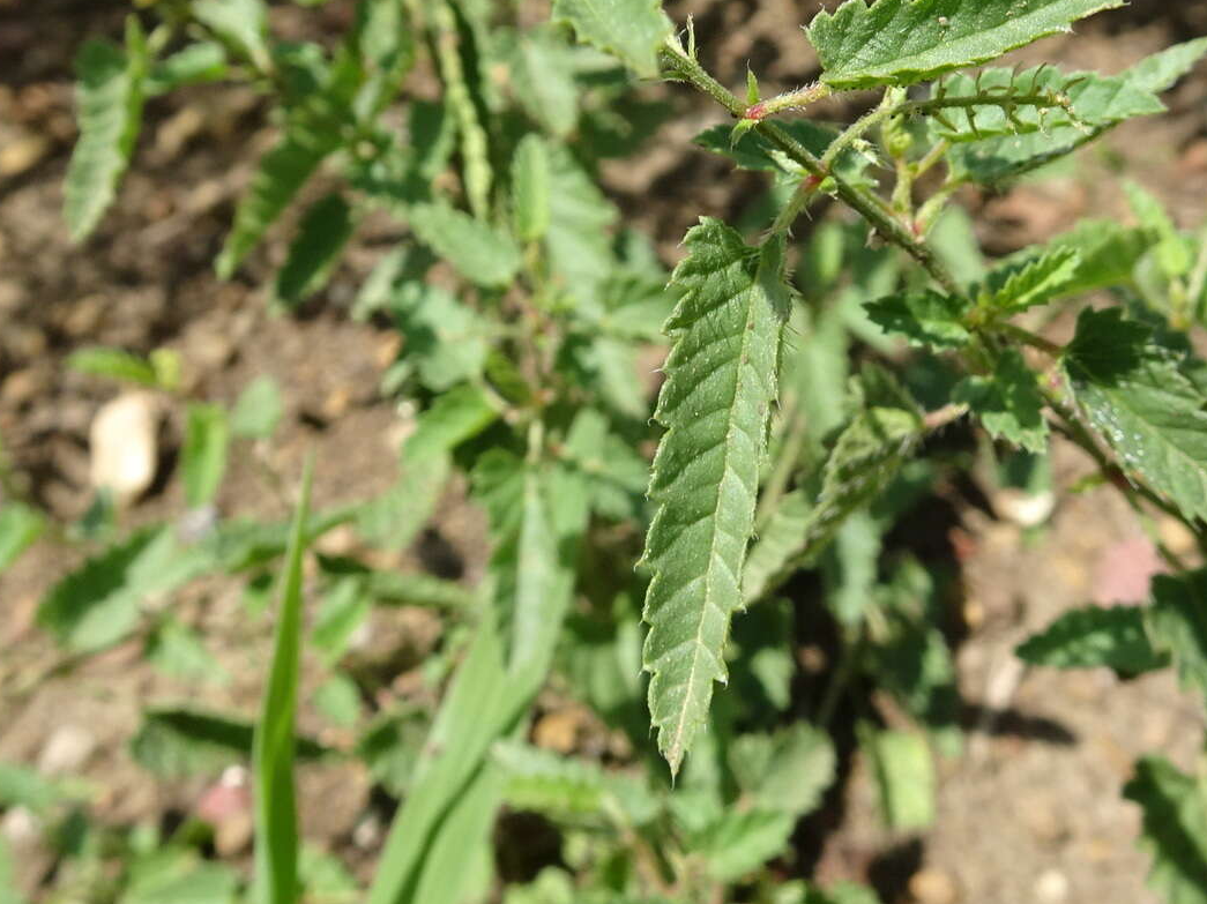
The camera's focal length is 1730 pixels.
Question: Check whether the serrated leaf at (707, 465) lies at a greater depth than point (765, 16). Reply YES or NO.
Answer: NO

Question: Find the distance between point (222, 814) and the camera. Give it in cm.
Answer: 20 cm

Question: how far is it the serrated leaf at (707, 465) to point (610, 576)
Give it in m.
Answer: 0.08 m

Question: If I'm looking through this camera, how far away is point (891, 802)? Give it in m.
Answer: 0.19 m

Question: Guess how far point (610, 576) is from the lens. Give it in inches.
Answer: 7 in

